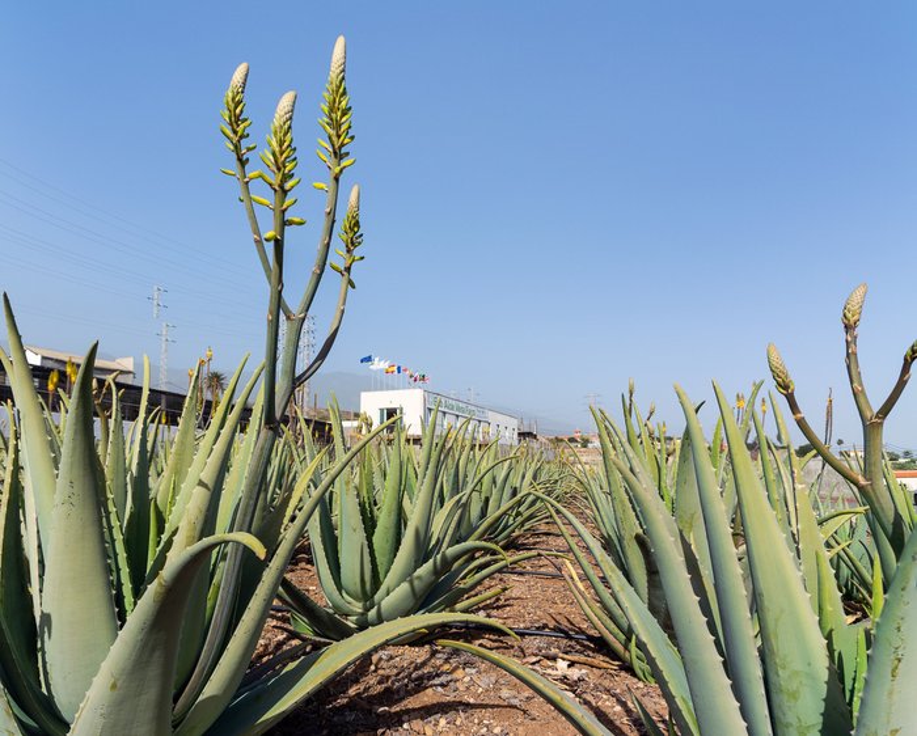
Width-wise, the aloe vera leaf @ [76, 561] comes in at 81 mm.
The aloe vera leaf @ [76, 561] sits 971 mm from the camera.
